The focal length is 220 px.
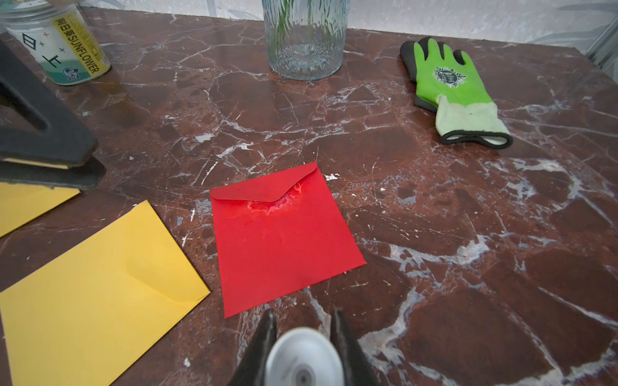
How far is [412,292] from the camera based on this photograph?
161 millimetres

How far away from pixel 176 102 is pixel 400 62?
36.0cm

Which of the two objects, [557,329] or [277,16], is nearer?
[557,329]

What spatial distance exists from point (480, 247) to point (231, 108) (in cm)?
30.8

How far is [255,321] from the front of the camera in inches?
5.89

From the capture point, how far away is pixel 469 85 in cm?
29.8

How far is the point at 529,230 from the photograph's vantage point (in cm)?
19.0

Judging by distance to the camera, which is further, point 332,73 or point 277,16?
point 332,73

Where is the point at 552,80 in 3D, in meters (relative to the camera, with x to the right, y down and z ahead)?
(0.388, -0.165, 0.336)

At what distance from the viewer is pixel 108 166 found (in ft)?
0.761

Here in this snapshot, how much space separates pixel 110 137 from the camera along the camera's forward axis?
0.847 feet

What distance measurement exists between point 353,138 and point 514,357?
0.700 ft

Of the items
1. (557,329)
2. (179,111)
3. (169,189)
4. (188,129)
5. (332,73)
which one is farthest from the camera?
(332,73)

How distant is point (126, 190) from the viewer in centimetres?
21.4

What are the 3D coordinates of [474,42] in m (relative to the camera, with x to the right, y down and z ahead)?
(0.330, -0.270, 0.414)

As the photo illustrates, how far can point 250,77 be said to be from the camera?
1.116 feet

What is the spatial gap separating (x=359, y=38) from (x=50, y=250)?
520mm

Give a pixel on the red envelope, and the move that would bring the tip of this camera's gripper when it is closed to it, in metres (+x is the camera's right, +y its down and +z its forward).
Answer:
(284, 240), offset (-0.015, -0.015, 0.085)
